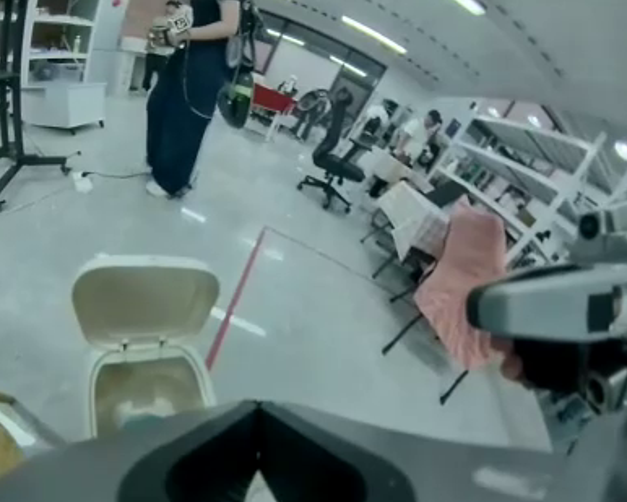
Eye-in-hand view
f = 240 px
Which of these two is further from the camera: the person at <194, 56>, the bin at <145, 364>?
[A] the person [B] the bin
A
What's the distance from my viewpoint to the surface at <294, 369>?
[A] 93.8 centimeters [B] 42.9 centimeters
A
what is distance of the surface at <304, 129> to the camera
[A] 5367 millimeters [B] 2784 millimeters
A
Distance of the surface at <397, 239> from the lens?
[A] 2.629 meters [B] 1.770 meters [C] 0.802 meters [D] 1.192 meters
B
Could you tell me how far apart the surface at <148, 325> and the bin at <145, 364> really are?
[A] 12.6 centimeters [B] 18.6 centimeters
A
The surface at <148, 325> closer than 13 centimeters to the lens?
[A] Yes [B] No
B
